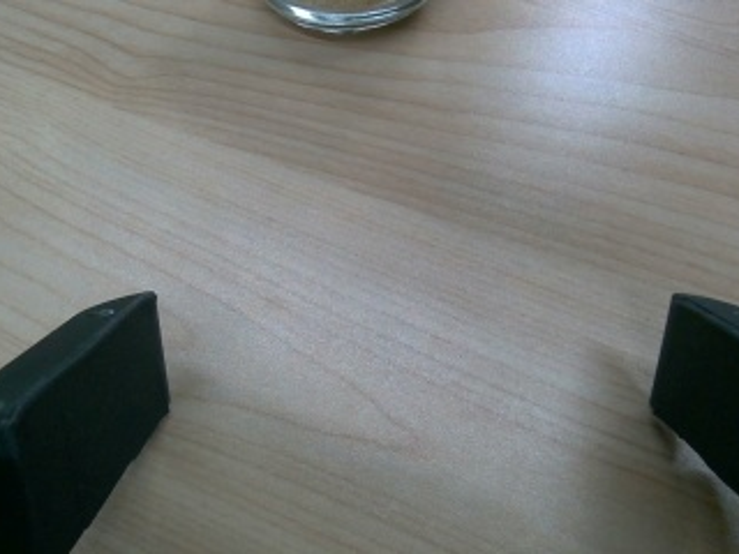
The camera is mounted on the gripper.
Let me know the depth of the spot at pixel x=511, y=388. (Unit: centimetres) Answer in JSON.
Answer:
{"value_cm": 9.8}
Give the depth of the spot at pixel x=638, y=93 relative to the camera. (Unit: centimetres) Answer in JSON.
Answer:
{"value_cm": 13.6}
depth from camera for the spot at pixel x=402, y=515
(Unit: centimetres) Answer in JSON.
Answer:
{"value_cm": 8.7}
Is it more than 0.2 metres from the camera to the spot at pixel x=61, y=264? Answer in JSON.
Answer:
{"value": false}
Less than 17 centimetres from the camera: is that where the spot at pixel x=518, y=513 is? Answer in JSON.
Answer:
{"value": true}
